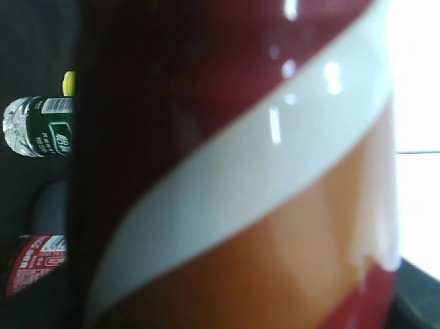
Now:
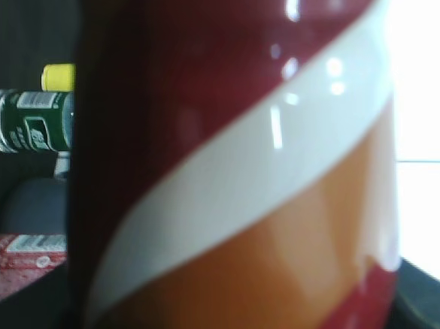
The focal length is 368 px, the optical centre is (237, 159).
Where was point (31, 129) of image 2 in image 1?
[55, 134]
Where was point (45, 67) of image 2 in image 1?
[66, 73]
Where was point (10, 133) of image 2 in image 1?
[36, 138]
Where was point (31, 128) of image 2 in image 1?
[55, 133]
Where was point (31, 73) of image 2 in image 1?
[53, 80]
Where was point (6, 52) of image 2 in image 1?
[28, 60]
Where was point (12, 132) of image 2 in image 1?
[38, 137]
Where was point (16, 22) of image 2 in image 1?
[37, 31]
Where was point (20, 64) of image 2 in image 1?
[42, 71]
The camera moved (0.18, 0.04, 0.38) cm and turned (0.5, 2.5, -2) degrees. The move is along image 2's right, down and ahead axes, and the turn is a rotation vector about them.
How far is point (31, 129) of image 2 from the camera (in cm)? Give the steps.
Match in image 1: (55, 134)
Lens distortion: small
Without the rotation = (55, 134) rotated by (-0.5, -2.5, 2) degrees = (36, 130)
Disparity in x = 36 − 31 = 5 px, too small to triangulate
Estimated depth ≈ 27.7 cm
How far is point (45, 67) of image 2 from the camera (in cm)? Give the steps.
Match in image 1: (66, 73)
Lens distortion: small
Without the rotation = (66, 73) rotated by (-0.5, -2.5, 2) degrees = (50, 68)
Disparity in x = 50 − 45 = 5 px, too small to triangulate
Estimated depth ≈ 38.0 cm
